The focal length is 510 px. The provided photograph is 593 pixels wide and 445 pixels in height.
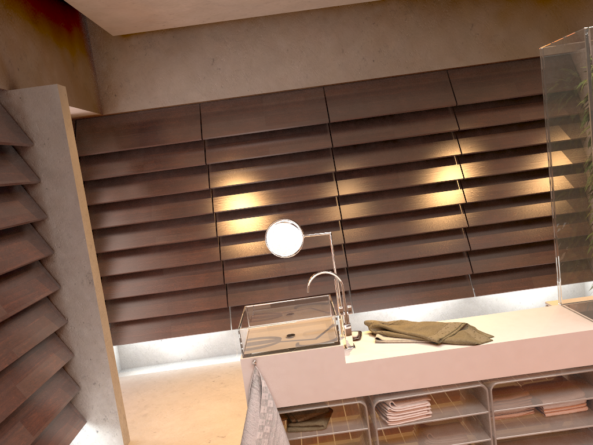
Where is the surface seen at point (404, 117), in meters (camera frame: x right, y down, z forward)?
(0.84, -0.82, 4.01)

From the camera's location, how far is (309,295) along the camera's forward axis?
4082mm

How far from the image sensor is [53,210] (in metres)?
2.69

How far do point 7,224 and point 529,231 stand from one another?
3.62 metres

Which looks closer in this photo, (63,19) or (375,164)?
(63,19)

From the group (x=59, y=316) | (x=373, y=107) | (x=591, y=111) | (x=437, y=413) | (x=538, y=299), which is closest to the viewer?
(x=591, y=111)

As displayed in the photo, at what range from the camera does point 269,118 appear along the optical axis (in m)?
3.95

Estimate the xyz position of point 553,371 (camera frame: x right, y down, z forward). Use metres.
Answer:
(1.09, 0.63, 2.17)

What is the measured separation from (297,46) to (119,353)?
2.88 m

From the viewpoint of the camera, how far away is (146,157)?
13.1ft

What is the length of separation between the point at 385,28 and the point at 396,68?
1.02 ft

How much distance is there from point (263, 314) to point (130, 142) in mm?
2144

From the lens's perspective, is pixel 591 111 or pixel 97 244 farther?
pixel 97 244

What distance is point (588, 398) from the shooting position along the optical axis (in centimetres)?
215

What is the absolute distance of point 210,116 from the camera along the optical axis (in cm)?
399

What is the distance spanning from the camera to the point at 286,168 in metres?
3.99

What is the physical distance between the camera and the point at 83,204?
2731 millimetres

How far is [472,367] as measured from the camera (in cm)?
212

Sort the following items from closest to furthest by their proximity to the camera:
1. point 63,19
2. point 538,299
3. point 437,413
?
point 437,413
point 63,19
point 538,299

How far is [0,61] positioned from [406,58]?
275 centimetres

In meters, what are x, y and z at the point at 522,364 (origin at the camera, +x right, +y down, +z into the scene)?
(0.93, 0.59, 2.12)

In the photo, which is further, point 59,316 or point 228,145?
point 228,145

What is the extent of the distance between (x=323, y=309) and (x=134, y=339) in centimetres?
225
